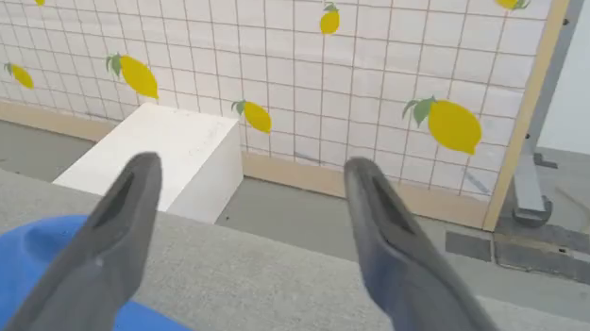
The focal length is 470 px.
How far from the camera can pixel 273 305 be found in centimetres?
30.5

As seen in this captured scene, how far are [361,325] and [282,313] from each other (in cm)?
4.8

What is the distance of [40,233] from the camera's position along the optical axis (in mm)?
266

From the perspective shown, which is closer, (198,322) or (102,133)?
(198,322)

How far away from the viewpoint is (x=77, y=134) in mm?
1079

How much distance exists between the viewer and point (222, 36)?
31.26 inches

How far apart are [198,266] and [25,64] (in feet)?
3.009

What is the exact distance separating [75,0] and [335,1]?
20.15 inches

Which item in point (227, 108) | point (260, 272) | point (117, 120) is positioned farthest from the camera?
point (117, 120)

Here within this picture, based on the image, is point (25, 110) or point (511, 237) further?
point (25, 110)

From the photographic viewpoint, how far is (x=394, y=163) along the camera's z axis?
84.0 centimetres

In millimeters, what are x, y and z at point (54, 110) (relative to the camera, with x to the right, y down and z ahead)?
(-581, -130, 1057)

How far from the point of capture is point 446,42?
2.260 feet

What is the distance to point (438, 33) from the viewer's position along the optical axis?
0.685 meters

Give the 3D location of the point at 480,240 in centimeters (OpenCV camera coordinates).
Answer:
(31.6, 12.7, 85.2)

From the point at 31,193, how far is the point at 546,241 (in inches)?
31.87

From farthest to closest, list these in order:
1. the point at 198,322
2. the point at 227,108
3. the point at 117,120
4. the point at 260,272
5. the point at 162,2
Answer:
the point at 117,120
the point at 227,108
the point at 162,2
the point at 260,272
the point at 198,322

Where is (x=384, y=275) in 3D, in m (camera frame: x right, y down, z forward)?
(0.015, 0.019, 0.085)

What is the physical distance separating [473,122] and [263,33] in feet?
1.180

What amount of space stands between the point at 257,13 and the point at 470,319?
733 mm

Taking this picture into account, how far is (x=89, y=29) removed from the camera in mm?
874

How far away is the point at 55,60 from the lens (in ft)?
3.138

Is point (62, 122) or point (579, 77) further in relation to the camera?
point (62, 122)
